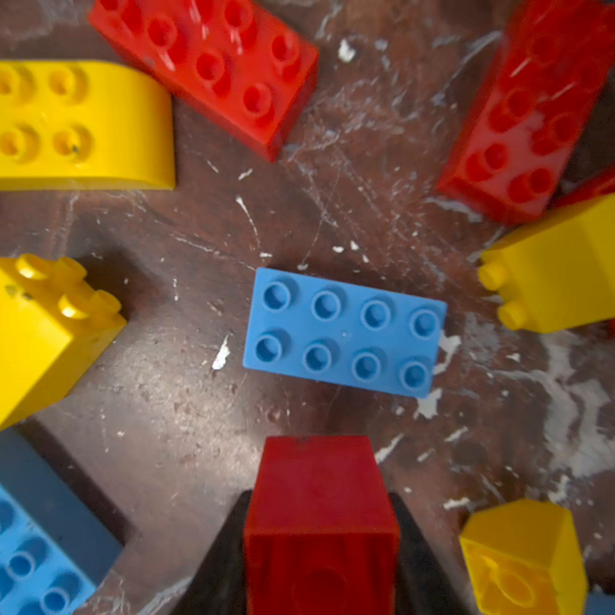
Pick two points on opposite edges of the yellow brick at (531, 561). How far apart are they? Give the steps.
Real size: about 4.1 cm
Edges: (469, 576), (580, 550)
Size in the image = sqrt((580 - 469)^2 + (576 - 550)^2) = 114 px
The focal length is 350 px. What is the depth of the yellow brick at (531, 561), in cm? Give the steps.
Distance = focal length * real size / size in the image = 350 * 4.1 / 114 = 12.6 cm
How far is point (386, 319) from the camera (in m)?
0.110
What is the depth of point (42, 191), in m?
0.126
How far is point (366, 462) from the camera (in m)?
0.093
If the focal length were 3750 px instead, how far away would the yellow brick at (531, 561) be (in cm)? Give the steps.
Distance = focal length * real size / size in the image = 3750 * 4.1 / 114 = 134.9 cm
